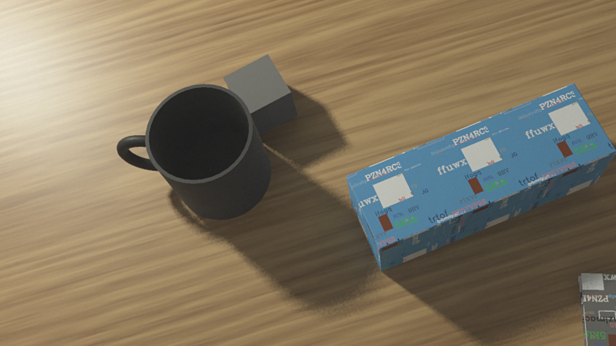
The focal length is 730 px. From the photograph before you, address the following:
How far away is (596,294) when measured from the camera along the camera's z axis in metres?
0.572

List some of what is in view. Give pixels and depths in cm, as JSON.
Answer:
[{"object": "mug", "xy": [205, 149], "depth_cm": 66.7}, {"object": "box", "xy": [479, 176], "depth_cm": 55.9}, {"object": "cube", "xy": [262, 93], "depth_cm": 63.5}]

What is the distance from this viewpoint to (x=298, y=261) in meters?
0.621

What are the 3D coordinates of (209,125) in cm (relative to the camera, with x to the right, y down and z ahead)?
(-8.9, -4.3, 65.5)

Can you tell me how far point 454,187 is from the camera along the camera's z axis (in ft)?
1.831

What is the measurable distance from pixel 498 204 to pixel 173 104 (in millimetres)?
273

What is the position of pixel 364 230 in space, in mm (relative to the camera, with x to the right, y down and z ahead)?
(47, 48, 607)

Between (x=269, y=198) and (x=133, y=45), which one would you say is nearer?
(x=269, y=198)

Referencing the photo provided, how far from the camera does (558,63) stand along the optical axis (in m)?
0.662

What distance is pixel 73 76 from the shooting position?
71.8 centimetres

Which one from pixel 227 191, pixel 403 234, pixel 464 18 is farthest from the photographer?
pixel 464 18

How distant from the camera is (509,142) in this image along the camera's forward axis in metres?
0.567

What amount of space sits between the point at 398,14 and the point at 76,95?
322 mm

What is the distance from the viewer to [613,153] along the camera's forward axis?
0.555m

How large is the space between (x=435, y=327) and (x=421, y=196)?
111 mm

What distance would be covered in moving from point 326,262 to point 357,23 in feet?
0.782

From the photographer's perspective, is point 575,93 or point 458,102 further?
point 458,102

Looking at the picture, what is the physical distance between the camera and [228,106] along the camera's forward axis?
615 millimetres
